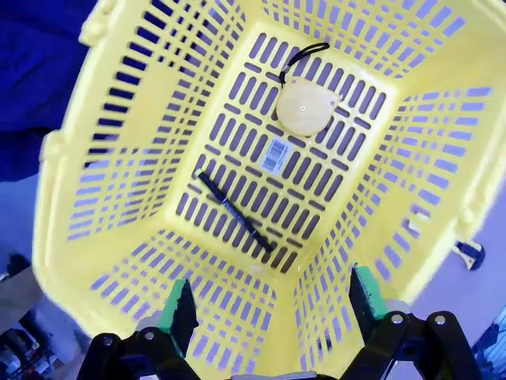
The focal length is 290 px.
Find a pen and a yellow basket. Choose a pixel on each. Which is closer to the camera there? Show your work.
Pen: pixel (222, 198), depth ~ 33.5 cm
Yellow basket: pixel (176, 91), depth ~ 24.8 cm
Comparison: 24.8 < 33.5
Closer: yellow basket
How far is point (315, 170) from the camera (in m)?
0.317
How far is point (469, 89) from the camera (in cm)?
15.2
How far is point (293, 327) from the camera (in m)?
0.269
